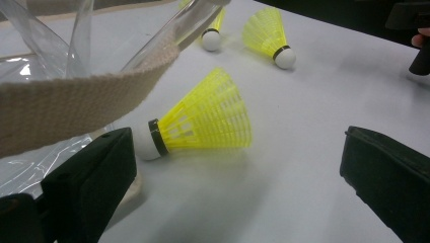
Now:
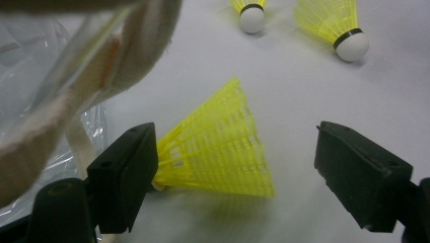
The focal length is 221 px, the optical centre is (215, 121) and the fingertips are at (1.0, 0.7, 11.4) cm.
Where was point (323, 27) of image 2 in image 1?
[264, 45]
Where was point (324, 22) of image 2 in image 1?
[264, 42]
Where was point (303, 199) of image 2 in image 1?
[270, 152]
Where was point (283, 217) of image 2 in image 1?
[258, 163]
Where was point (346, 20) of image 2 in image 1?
[279, 40]
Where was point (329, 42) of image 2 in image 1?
[269, 56]
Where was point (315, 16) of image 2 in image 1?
[258, 37]
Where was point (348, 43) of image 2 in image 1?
[282, 55]
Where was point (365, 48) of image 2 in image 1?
[294, 58]
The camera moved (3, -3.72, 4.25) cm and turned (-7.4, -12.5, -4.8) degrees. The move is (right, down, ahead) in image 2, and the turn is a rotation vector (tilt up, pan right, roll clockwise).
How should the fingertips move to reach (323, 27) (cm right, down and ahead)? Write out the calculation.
Same point in image 1: (264, 45)
Lens distortion: small
Without the rotation = (264, 45) rotated by (7.4, 12.5, 4.8) degrees = (331, 11)
Disparity in y = 11 − 27 = -16 px
Pixels from centre = 11 − 121 = -110 px
Depth = (focal length × move down − pixels from centre × move ahead) / disparity = (221 × (-3.72) − (-110) × 4.25) / (-16) = (-822.12 − (-467.5)) / (-16) = -354.62 / (-16) = 22.2 cm
Right of the camera = (x − centre x) × depth / focal length = (323 − 215) × 22.2 / 221 = 10.8 cm
Down from the camera = (y − centre y) × depth / focal length = (27 − 121) × 22.2 / 221 = -9.4 cm
Offset = (right, down, depth) − fingertips = (10.8, -9.4, 22.2) − (1.0, 0.7, 11.4) = (9.8, -10.1, 10.8) cm
Is that point where the fingertips would close? no
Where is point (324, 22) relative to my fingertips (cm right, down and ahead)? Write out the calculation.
Same point in image 1: (264, 42)
Lens distortion: small
Without the rotation = (264, 42) rotated by (7.4, 12.5, 4.8) degrees = (332, 7)
Disparity in y = 7 − 22 = -15 px
Pixels from centre = 7 − 121 = -114 px
Depth = (focal length × move down − pixels from centre × move ahead) / disparity = (221 × (-3.72) − (-114) × 4.25) / (-15) = (-822.12 − (-484.5)) / (-15) = -337.62 / (-15) = 22.5 cm
Right of the camera ≈ 11.2 cm
Down from the camera ≈ -10.2 cm
Offset = (right, down, depth) − fingertips = (11.2, -10.2, 22.5) − (1.0, 0.7, 11.4) = (10.2, -10.9, 11.1) cm
Is that point where the fingertips would close? no
